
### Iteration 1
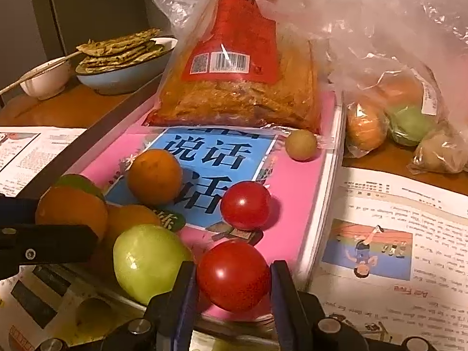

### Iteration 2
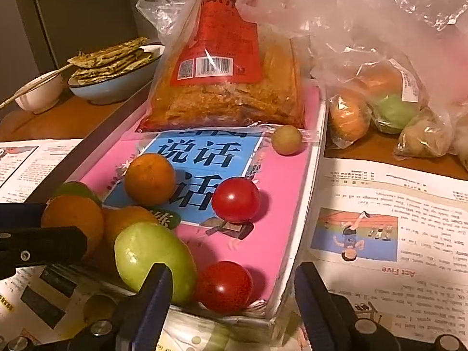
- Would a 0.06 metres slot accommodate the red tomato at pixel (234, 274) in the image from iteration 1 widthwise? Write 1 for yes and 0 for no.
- 1
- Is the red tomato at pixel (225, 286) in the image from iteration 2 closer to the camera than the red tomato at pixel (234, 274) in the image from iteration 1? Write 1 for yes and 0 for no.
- 0
